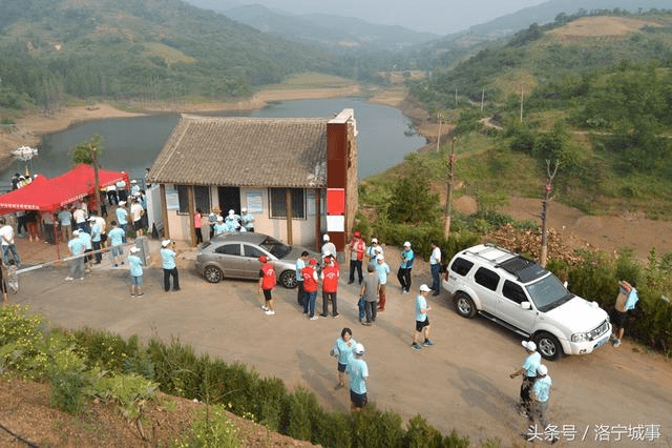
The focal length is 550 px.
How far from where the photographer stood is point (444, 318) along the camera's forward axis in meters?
14.0

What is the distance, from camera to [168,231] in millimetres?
19625

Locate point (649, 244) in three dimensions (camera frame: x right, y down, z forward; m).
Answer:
(17.22, 1.13, 30.19)

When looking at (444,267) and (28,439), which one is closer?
(28,439)

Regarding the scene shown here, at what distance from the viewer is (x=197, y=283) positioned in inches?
637

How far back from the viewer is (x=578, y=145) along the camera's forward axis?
43062 millimetres

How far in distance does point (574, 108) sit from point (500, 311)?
4853 centimetres

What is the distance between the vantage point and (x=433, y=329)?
1337 centimetres

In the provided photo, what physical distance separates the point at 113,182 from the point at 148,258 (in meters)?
5.93

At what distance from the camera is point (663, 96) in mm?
46812

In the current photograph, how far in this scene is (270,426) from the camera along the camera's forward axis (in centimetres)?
879

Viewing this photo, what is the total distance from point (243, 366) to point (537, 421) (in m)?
5.28

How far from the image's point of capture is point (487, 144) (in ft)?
162

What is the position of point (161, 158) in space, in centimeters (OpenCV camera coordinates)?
(-613, -230, 1925)

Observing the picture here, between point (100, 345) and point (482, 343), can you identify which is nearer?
point (100, 345)

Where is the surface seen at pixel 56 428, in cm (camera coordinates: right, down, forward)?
(-417, 304, 819)

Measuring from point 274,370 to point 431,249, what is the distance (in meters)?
7.70

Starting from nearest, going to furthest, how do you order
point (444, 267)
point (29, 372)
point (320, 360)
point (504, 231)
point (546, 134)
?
point (29, 372) < point (320, 360) < point (444, 267) < point (504, 231) < point (546, 134)

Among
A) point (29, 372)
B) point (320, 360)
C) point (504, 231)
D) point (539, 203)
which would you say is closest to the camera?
point (29, 372)

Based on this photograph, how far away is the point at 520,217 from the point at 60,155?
5513 cm

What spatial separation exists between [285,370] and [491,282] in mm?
5358

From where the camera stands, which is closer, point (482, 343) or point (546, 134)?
point (482, 343)

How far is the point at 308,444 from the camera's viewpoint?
849cm
